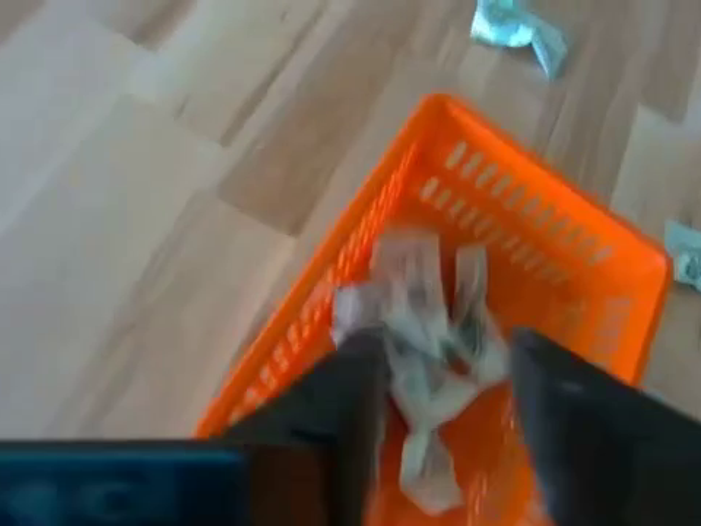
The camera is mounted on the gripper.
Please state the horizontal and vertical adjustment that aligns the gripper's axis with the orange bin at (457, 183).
1 cm to the right, then 2 cm up
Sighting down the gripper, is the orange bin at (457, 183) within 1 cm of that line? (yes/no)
No
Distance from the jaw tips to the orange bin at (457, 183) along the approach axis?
10 cm
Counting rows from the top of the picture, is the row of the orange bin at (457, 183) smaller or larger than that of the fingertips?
Smaller
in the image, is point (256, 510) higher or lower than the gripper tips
Lower
